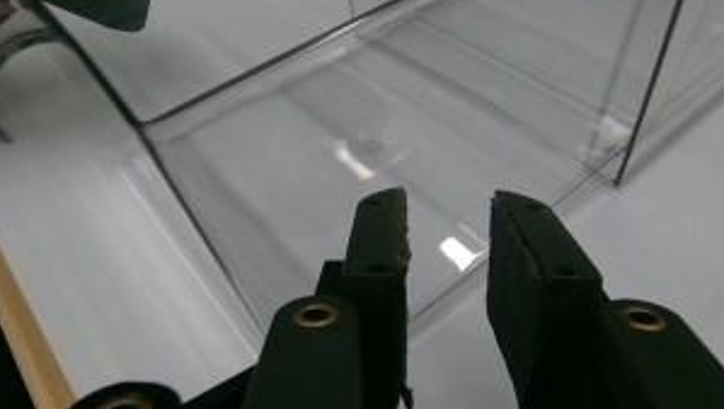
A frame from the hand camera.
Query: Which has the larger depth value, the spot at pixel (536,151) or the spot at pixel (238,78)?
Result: spot at pixel (238,78)
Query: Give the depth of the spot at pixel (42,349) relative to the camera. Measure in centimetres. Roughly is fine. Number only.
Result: 17
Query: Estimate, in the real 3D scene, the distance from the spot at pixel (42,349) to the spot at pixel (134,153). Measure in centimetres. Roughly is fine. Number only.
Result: 9
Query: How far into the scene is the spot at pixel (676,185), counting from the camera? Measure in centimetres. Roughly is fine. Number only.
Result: 19
